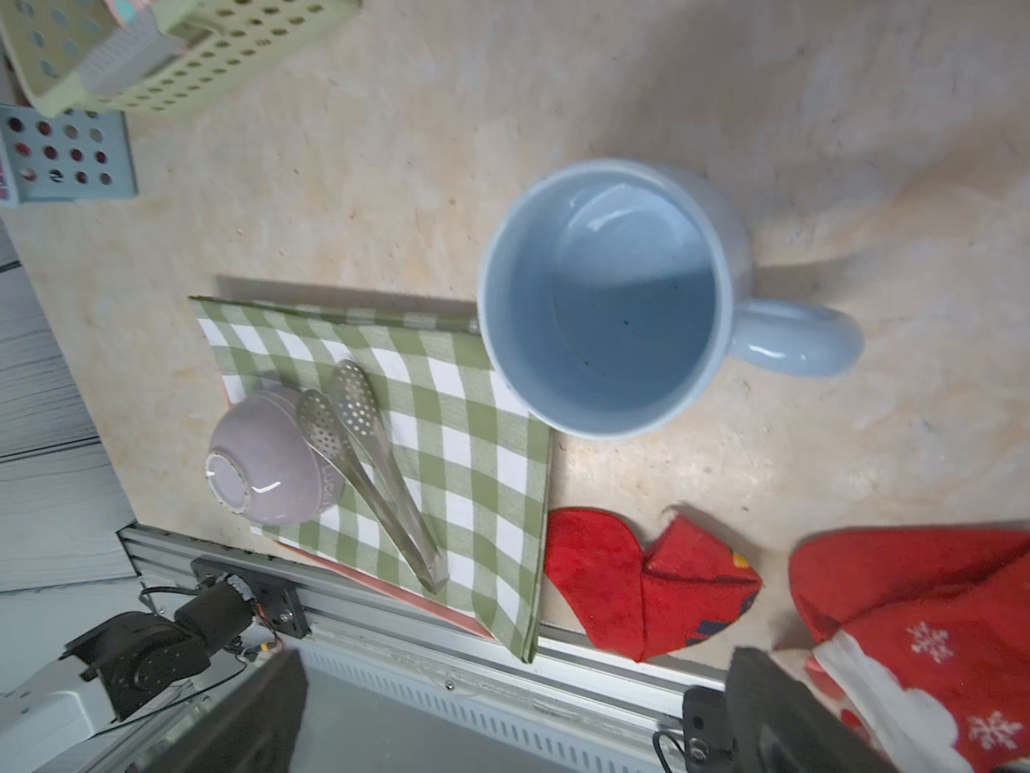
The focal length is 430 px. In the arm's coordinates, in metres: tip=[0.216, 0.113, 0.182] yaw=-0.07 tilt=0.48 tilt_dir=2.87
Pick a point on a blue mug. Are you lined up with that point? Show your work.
Blue mug: at (615, 304)
Going straight down, the gripper lands at: (663, 404)
Gap right in the image ≈ -0.028 m
Gap up in the image ≈ 0.048 m
Image right, in the arm's axes = (cos(yaw), sin(yaw)) = (cos(-0.07), sin(-0.07)) = (0.998, -0.070)
Image up, in the arm's axes = (-sin(yaw), cos(yaw)) = (0.070, 0.998)
Move = gap right × image right + gap up × image up = -0.028 × (0.998, -0.070) + 0.048 × (0.070, 0.998) = (-0.025, 0.050) m
Goal = tip + move = (0.216, 0.113) + (-0.025, 0.050) = (0.191, 0.163) m
Distance to move = √((-0.025)² + 0.050²) = 0.056 m
Lined up (within 0.02 m)? 0.056 ≥ 0.02, so no
